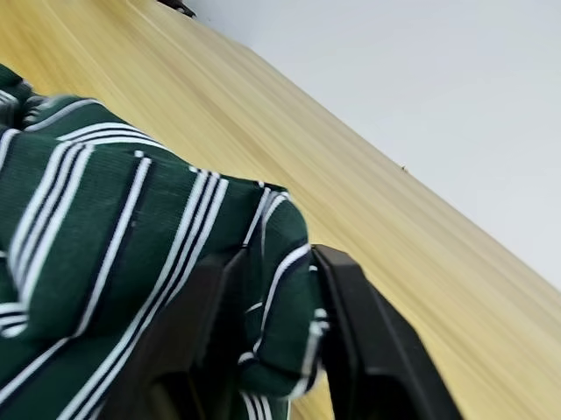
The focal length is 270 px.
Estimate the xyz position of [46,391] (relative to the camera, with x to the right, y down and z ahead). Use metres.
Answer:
(-0.069, 0.048, 0.076)

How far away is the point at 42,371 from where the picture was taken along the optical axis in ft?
0.254

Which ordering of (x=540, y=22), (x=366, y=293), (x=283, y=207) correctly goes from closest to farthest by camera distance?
(x=366, y=293), (x=283, y=207), (x=540, y=22)

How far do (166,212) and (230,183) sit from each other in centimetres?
2.4

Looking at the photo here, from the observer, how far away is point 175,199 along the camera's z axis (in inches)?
3.52

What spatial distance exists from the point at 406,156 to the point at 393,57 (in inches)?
8.23

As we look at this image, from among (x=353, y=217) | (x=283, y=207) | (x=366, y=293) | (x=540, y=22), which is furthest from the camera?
(x=540, y=22)

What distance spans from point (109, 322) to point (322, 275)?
0.227ft

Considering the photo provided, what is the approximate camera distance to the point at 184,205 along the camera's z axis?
90 mm

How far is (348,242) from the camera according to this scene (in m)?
0.254

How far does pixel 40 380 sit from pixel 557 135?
2.300 feet

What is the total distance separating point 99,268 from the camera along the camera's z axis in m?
0.082

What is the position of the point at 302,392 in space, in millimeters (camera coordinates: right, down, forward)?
(6, 42, 68)

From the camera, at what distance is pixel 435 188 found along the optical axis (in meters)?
0.582

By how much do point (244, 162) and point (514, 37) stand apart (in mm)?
554

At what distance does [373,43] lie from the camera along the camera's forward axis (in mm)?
581

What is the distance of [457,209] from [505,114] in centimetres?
19.6

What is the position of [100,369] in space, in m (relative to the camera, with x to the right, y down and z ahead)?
(-0.054, 0.043, 0.080)

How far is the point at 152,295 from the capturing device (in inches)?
3.52

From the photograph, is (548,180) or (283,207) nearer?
(283,207)

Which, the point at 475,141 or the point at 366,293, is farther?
the point at 475,141

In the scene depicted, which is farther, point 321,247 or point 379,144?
point 379,144

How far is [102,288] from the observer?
0.273ft
